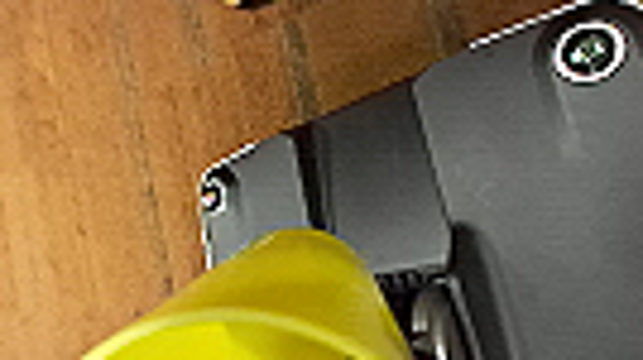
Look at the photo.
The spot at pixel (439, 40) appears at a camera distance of 75 centimeters.
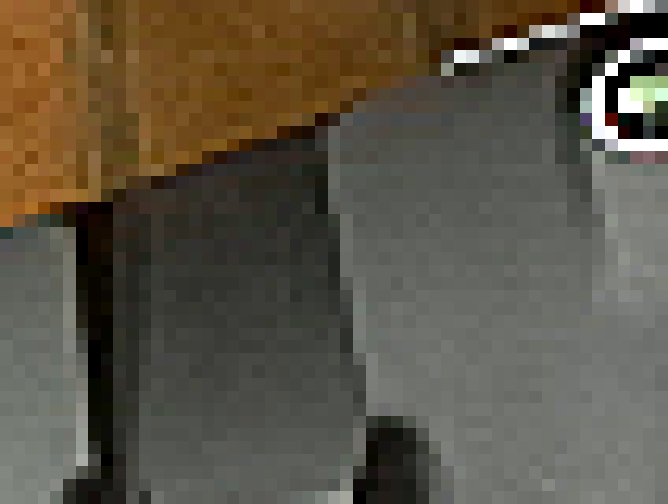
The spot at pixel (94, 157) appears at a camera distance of 105 centimeters.
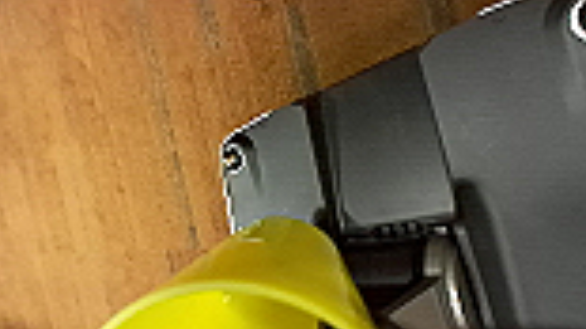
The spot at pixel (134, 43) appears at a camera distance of 128 centimeters.
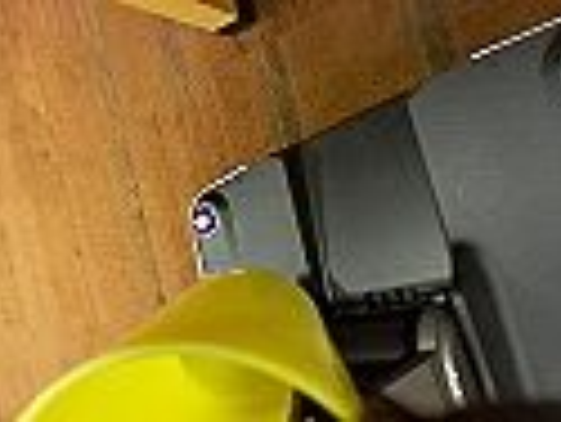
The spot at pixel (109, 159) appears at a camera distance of 130 centimeters.
